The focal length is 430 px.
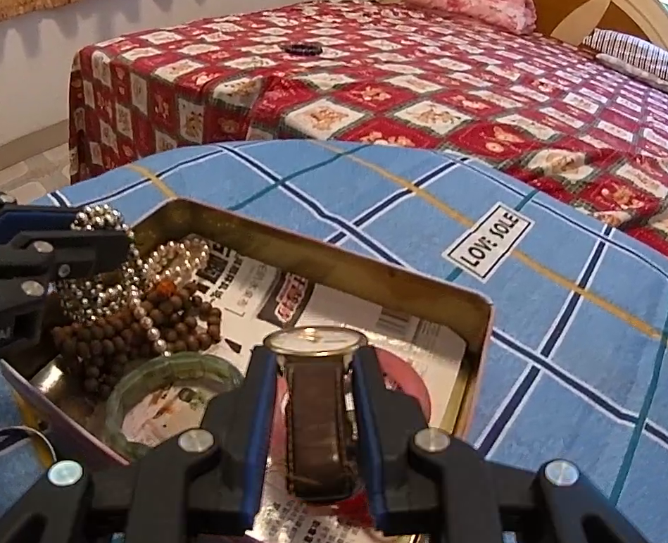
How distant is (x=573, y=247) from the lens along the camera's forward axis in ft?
1.009

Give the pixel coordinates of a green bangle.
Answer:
(126, 389)

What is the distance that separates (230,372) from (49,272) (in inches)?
3.89

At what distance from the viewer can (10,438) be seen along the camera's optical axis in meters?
0.159

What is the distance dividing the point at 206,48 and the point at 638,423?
92.6cm

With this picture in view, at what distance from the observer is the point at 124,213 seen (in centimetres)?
29.4

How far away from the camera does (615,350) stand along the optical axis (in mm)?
232

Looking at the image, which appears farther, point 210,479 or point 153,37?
point 153,37

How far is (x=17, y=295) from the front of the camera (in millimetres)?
96

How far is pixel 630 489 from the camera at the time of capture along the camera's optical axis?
0.527ft

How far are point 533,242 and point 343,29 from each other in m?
0.976

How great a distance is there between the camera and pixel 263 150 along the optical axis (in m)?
0.381

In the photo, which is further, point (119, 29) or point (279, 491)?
point (119, 29)

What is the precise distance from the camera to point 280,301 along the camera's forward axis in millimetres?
252

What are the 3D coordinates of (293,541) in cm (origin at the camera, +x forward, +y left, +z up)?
(15.0, 1.5, -11.0)

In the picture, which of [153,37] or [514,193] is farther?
[153,37]

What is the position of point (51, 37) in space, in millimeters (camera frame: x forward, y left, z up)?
(1377, 1228, 1013)

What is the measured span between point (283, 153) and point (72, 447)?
0.977ft
